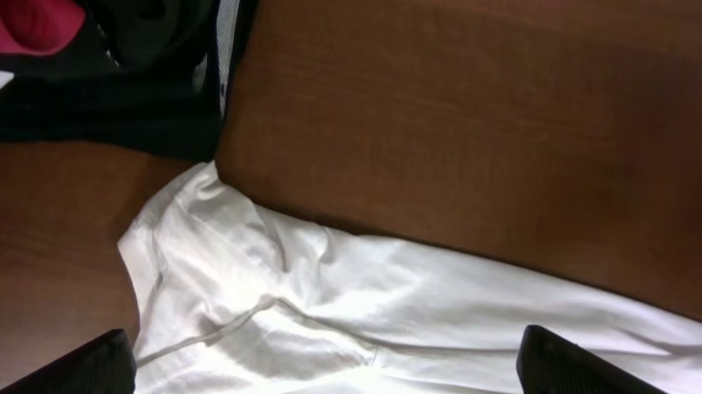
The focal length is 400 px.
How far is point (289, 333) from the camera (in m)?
0.322
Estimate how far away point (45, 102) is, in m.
0.272
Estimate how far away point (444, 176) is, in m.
0.347
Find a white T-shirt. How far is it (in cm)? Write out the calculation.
Pixel: (319, 326)
Edges: (137, 296), (620, 296)
Apparent span = 620 - 137 = 483 px
Physical span: about 42.0 cm
Distance from the camera = focal length * physical span / apparent span = 400 * 42.0 / 483 = 34.8 cm
